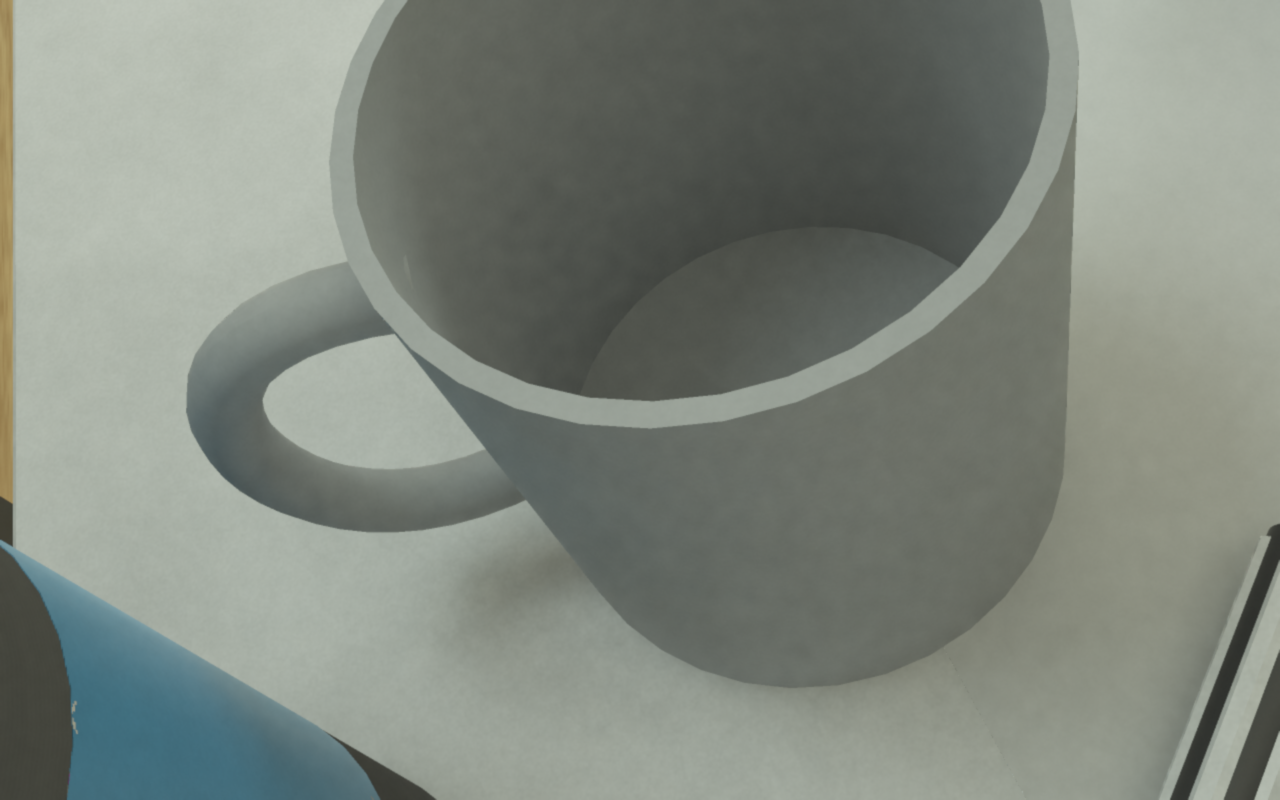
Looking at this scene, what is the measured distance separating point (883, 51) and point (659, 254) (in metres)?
0.06

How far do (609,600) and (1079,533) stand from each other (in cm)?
7.4

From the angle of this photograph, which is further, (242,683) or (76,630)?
(242,683)

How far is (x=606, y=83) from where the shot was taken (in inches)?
8.67

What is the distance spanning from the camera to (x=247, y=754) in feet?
0.53

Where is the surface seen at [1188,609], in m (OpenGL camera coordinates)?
(0.082, -0.031, -0.223)

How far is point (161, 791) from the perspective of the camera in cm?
13.9

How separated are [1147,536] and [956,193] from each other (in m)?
0.06

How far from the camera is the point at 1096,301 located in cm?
24.9

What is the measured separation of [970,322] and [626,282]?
114mm

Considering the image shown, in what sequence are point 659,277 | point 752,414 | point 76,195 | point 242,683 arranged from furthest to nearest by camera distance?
point 76,195
point 659,277
point 242,683
point 752,414

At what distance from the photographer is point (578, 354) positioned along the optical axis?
0.26m

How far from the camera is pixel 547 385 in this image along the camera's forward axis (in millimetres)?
244

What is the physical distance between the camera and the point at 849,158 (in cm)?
24.2

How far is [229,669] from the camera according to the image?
25.7 centimetres

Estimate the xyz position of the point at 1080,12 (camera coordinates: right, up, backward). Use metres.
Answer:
(0.082, 0.072, -0.275)

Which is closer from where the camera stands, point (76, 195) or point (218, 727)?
point (218, 727)
